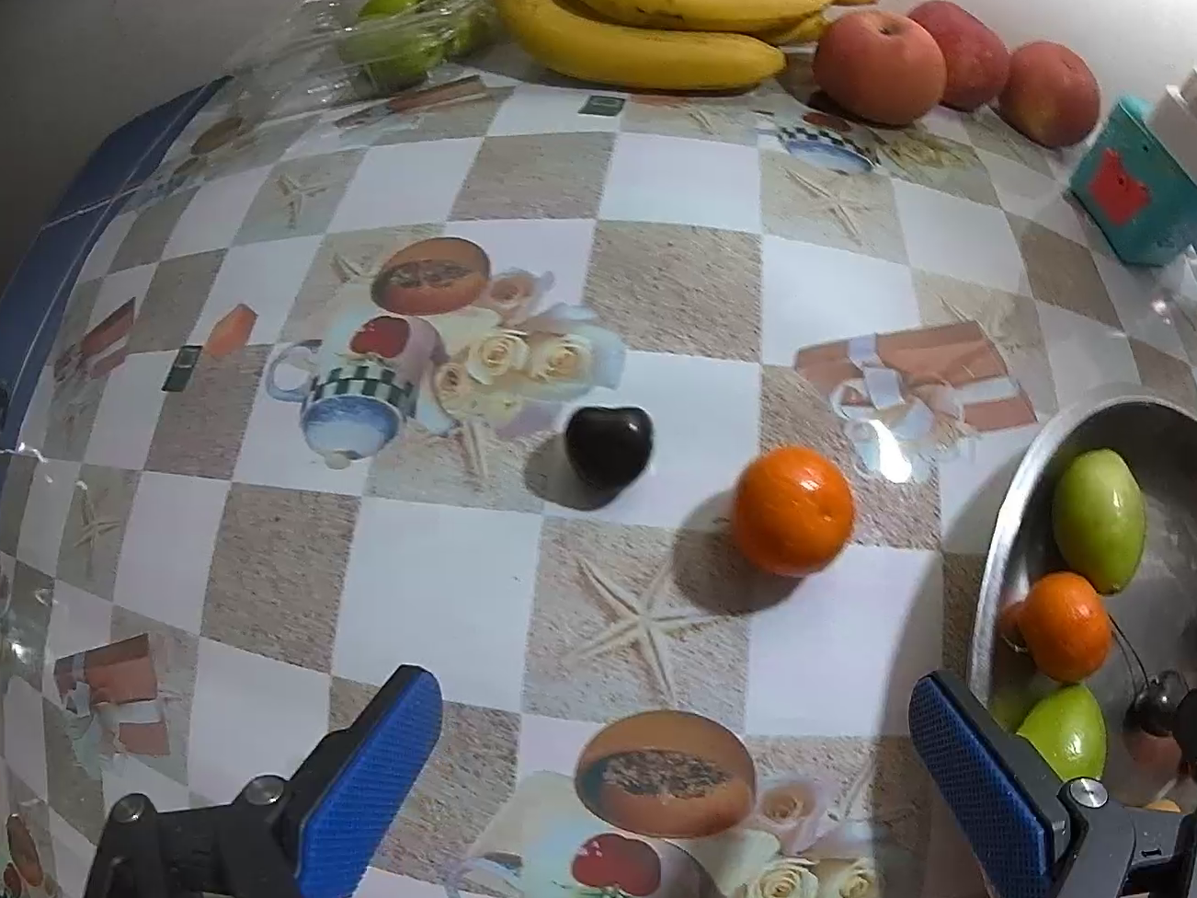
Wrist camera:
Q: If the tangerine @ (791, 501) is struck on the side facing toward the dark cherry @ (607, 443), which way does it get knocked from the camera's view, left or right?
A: right
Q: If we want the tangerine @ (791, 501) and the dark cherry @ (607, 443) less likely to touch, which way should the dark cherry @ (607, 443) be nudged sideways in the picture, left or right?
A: left
